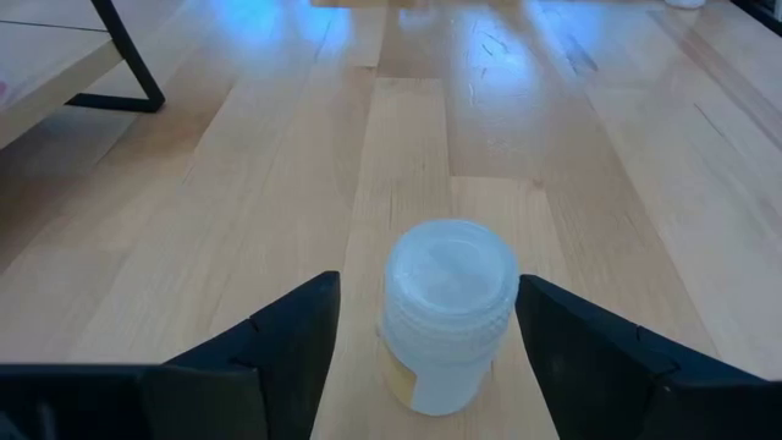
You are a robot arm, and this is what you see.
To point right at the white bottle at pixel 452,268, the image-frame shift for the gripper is up.
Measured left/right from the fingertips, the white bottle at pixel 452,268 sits 0.4 centimetres right.
